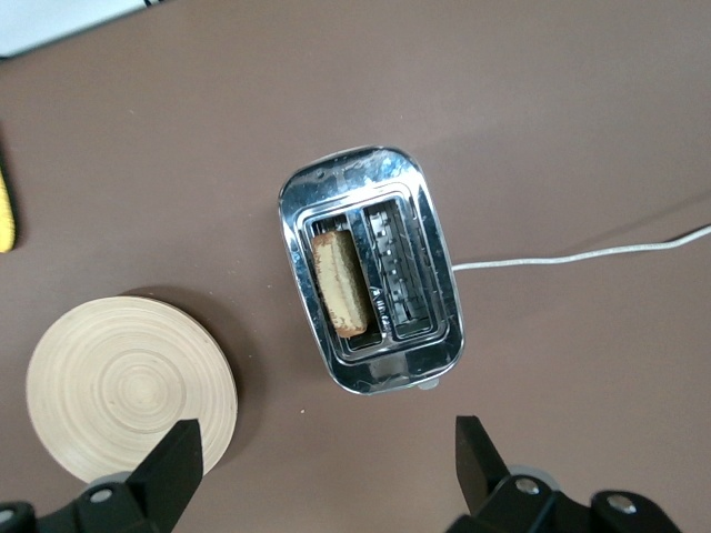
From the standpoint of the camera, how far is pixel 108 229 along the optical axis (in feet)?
2.015

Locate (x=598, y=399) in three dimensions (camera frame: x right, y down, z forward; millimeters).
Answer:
(354, 193, 628)

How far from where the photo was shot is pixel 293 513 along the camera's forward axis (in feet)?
2.205

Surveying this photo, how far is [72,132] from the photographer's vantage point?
593 mm

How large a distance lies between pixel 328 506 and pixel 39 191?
0.635 meters

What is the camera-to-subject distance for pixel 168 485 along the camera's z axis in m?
0.123

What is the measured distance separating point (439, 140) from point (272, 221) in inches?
10.02

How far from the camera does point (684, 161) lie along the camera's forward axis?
0.574m

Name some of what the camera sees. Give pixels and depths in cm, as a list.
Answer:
- bread [339,283]: 39.5 cm
- plate [128,389]: 62.6 cm
- toaster [436,294]: 43.9 cm

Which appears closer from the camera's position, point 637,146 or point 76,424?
point 637,146

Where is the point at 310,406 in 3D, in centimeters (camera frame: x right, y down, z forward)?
(-7.2, 20.8, 64.5)

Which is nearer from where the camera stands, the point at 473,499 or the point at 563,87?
the point at 473,499

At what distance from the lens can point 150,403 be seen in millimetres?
625

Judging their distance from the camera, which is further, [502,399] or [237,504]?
[237,504]

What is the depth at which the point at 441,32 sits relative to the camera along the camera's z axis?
560 millimetres

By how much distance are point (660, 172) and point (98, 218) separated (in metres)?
0.785

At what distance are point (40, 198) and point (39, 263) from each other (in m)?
0.096

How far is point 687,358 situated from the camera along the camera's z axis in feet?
2.016
